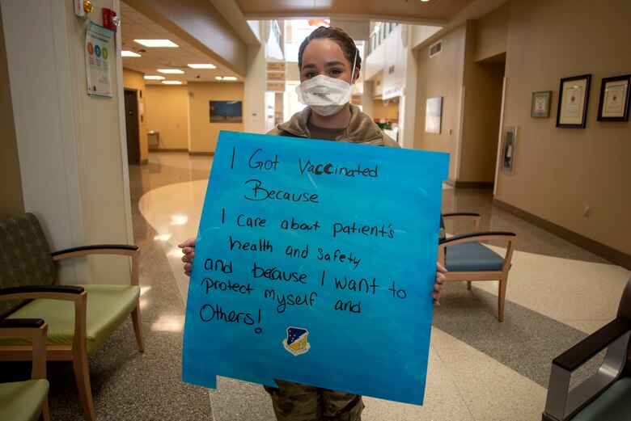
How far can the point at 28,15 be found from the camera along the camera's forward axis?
2160 millimetres

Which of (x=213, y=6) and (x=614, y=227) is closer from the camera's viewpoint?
(x=614, y=227)

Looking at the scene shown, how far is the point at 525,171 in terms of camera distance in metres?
6.23

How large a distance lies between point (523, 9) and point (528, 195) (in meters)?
2.92

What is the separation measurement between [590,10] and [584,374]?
4.39 m

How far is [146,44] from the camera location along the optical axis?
802 centimetres

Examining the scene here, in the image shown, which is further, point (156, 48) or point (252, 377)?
point (156, 48)

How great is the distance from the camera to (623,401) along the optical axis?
144 cm

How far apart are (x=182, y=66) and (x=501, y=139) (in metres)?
8.44

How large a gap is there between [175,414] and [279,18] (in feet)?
27.2

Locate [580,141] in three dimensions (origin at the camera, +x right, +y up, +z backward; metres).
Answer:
(3.18, 0.83, -4.89)

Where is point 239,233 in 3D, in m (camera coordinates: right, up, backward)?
(-0.20, -0.06, -1.07)

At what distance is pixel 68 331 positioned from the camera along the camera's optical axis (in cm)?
182

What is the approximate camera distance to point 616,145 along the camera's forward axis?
429 cm

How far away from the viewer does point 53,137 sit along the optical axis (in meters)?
2.29

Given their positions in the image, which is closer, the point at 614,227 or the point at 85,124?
the point at 85,124

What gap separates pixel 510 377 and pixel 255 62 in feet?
38.0

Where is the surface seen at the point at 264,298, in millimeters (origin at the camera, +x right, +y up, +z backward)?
(-134, -230, -1062)

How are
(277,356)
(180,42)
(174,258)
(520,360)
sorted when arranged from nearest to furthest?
(277,356)
(520,360)
(174,258)
(180,42)

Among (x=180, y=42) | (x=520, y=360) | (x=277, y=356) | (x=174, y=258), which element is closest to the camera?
(x=277, y=356)

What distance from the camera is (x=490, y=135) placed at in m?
8.80

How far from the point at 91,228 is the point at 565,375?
258 cm

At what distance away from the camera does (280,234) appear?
1065 mm
